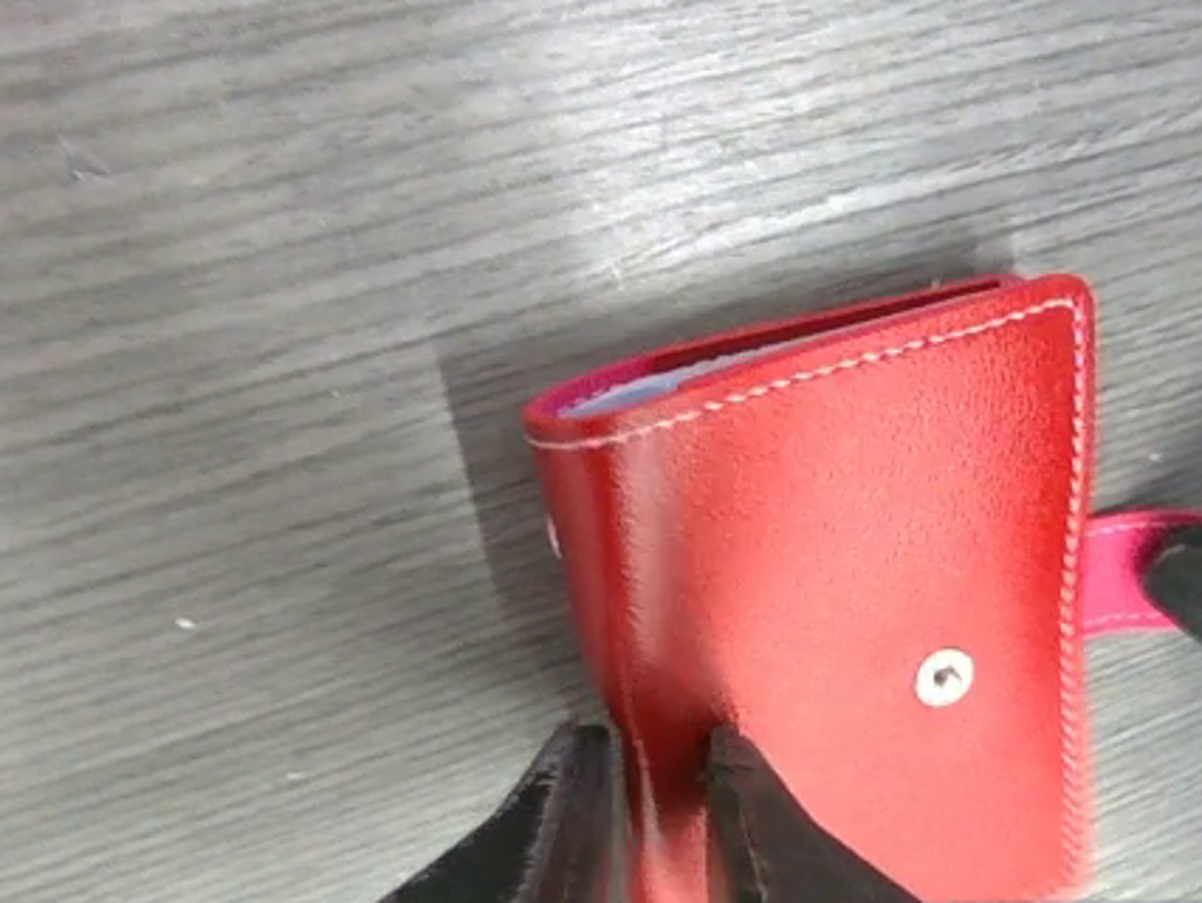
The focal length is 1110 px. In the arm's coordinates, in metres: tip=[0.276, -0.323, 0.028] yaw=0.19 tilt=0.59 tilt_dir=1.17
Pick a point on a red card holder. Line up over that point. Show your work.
Red card holder: at (819, 514)
Spot straight below the gripper: (655, 754)
Gap right in the image ≈ 0.020 m
Gap up in the image ≈ 0.033 m
Image right, in the arm's axes = (cos(yaw), sin(yaw)) = (cos(0.19), sin(0.19)) = (0.982, 0.189)
Image up, in the arm's axes = (-sin(yaw), cos(yaw)) = (-0.189, 0.982)
Move = gap right × image right + gap up × image up = 0.020 × (0.982, 0.189) + 0.033 × (-0.189, 0.982) = (0.013, 0.036) m
Target = tip + move = (0.276, -0.323) + (0.013, 0.036) = (0.289, -0.287) m
Distance to move = √(0.013² + 0.036²) = 0.038 m
Lined up before the move (within 0.02 m)? 0.038 ≥ 0.02, so no
